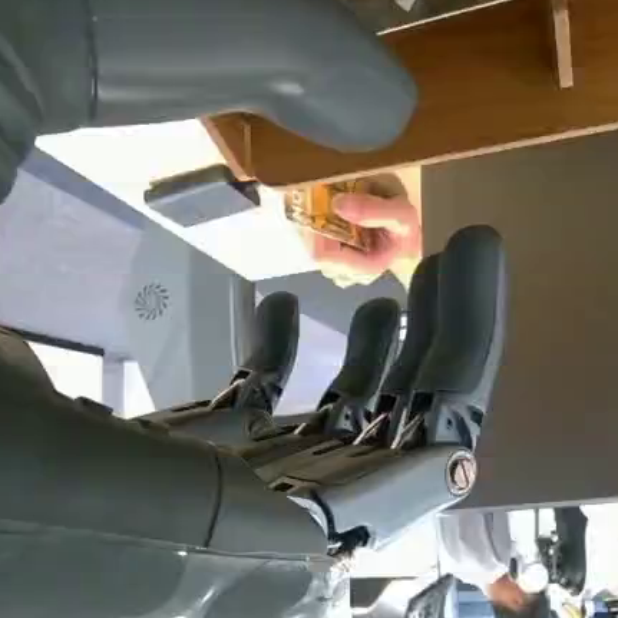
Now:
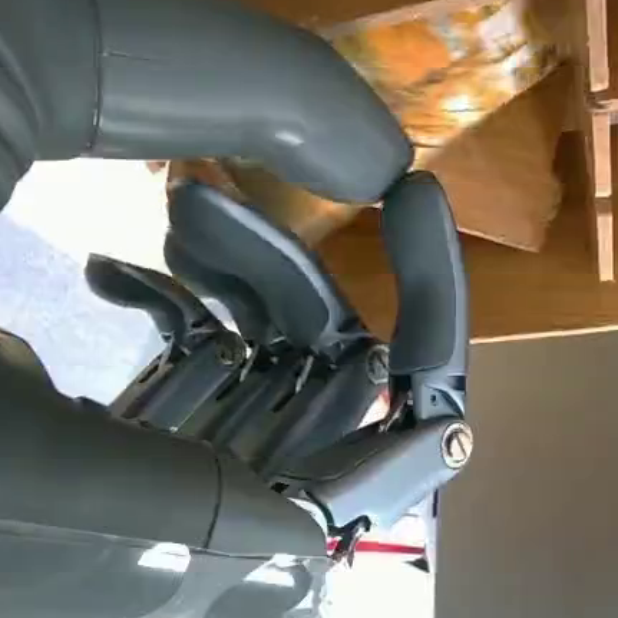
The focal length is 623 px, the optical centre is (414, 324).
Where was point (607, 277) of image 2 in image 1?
[567, 82]
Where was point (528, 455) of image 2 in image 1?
[507, 302]
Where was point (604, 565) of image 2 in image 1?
[581, 391]
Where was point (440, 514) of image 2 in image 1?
hidden
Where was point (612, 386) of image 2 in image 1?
[586, 233]
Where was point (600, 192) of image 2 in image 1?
out of view
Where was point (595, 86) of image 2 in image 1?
out of view
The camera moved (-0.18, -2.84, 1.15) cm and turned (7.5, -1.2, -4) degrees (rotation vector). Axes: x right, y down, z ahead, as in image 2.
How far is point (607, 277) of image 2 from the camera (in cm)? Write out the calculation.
In image 1: (567, 82)
Lens distortion: small
With the camera's turn undone = (567, 82) rotated by (-7.5, 1.2, 4) degrees = (588, 182)
Shift in y = 182 − 277 = -95 px
Pixels from centre = 182 − 324 = -142 px
Depth = (focal length × move down − pixels from centre × move ahead) ÷ shift = (623 × (-2.84) − (-142) × 1.15) ÷ (-95) = (-1769.32 − (-163.3)) ÷ (-95) = -1606.02 ÷ (-95) = 16.9 cm
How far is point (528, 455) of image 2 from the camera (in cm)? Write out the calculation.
In image 1: (507, 302)
Lens distortion: small
With the camera's turn undone = (507, 302) rotated by (-7.5, 1.2, 4) degrees = (519, 391)
Shift in y = 391 − 455 = -64 px
Pixels from centre = 391 − 324 = 67 px
Depth = (focal length × move down − pixels from centre × move ahead) ÷ shift = (623 × (-2.84) − 67 × 1.15) ÷ (-64) = (-1769.32 − 77.05) ÷ (-64) = -1846.37 ÷ (-64) = 28.8 cm
